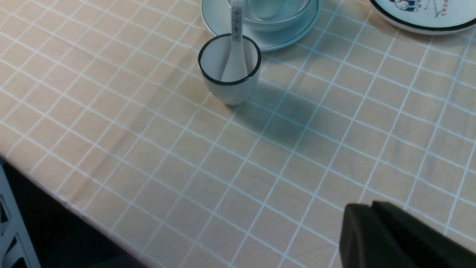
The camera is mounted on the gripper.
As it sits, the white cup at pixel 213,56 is 76 mm tall.
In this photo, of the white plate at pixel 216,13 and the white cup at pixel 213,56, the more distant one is the white plate.
